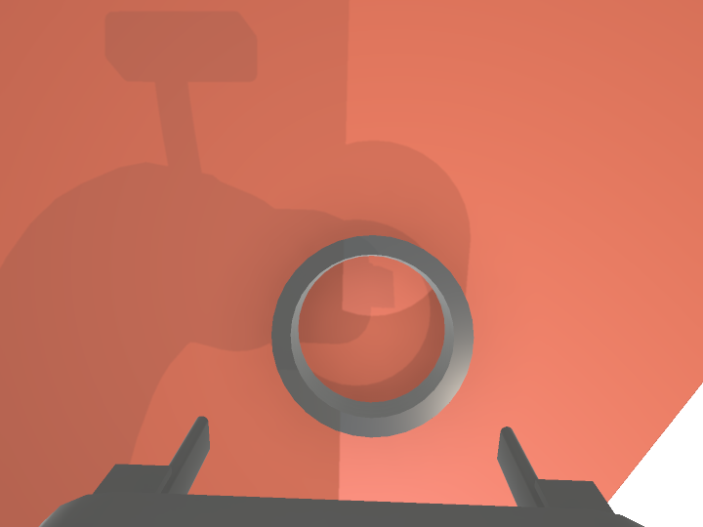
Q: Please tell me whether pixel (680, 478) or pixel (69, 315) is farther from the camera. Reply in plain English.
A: Farther: pixel (680, 478)
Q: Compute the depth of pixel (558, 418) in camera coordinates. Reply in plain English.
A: That's 23.0 cm.
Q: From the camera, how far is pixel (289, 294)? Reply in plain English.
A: I'd estimate 21.0 cm.
